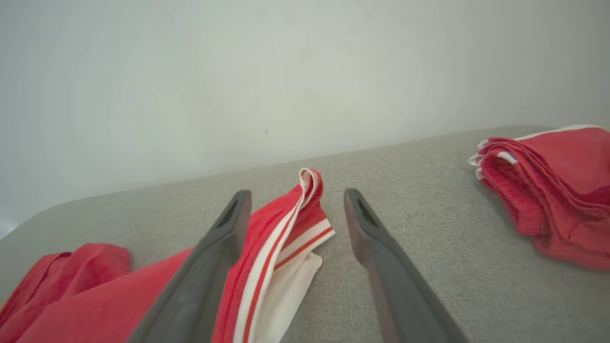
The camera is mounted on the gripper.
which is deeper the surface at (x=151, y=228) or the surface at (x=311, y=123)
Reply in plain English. Probably the surface at (x=311, y=123).
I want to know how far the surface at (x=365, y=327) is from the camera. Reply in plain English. It's about 0.163 metres away.
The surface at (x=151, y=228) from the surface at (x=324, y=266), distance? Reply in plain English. About 0.225 metres apart.
